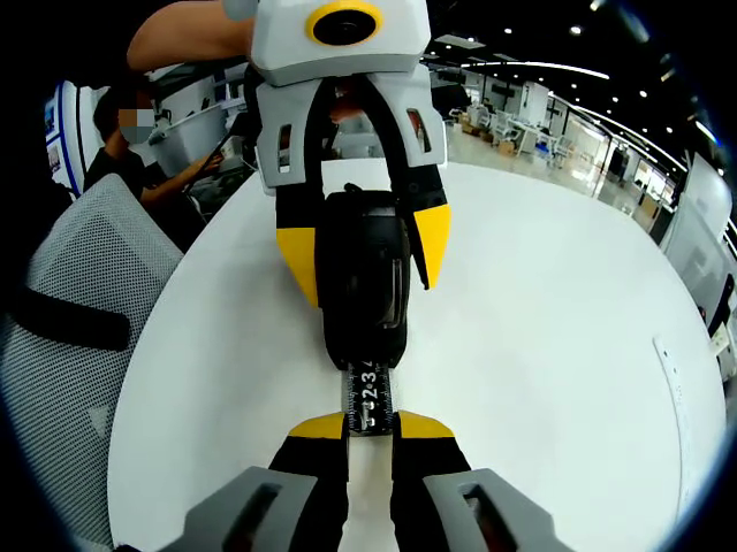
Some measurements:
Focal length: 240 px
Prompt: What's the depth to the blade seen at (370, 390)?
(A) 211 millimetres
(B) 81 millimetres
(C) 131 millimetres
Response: C

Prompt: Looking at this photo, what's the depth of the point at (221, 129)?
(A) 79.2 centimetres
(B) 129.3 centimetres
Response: A

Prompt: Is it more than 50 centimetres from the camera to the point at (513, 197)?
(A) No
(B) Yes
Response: A

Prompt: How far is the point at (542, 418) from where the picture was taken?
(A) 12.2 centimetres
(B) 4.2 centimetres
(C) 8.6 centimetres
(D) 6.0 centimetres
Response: A

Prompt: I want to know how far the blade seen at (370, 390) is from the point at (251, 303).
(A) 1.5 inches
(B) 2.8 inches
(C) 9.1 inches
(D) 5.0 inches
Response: D

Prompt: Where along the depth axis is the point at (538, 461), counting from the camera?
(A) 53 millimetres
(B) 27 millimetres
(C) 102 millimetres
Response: C

